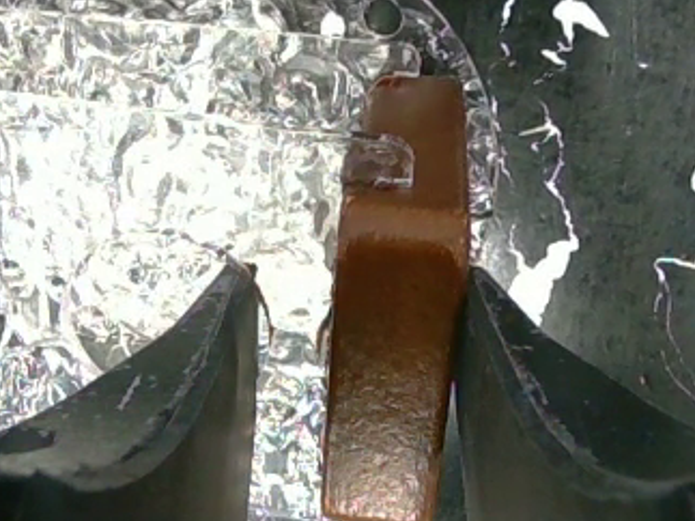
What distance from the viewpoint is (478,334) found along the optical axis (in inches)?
4.48

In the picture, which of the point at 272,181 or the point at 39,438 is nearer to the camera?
the point at 39,438

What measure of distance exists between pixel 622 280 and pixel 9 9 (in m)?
0.17

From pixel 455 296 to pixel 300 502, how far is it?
58mm

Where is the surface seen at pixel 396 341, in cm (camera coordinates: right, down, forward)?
(0.7, 1.1, 12.0)

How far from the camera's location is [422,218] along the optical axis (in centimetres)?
11.5

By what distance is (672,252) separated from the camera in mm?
211

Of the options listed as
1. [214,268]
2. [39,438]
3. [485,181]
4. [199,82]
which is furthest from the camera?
[485,181]

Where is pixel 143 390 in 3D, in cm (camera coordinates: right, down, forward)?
(-2.2, 1.4, 9.2)

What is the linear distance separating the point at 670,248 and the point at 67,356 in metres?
0.14

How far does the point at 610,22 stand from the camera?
0.618 feet

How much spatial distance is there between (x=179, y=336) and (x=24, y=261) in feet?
0.15

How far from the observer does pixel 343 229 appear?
0.12 meters

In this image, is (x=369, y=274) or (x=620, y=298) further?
(x=620, y=298)

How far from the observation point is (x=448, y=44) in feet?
0.64

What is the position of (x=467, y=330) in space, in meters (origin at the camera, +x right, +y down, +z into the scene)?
(0.017, 0.010, 0.121)

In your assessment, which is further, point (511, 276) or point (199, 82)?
point (511, 276)

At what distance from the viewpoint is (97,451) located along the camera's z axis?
0.07 m

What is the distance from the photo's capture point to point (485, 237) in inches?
8.51

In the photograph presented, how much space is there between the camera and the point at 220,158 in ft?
0.42

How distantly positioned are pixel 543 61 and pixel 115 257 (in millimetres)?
111

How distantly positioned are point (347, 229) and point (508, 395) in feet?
0.11

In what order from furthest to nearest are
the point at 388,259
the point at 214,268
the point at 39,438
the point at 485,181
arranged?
the point at 485,181, the point at 214,268, the point at 388,259, the point at 39,438
